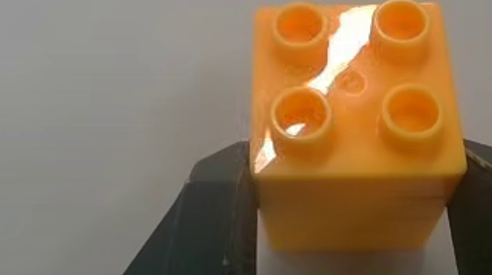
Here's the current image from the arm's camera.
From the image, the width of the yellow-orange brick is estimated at 31 mm.
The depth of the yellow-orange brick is 88 mm.
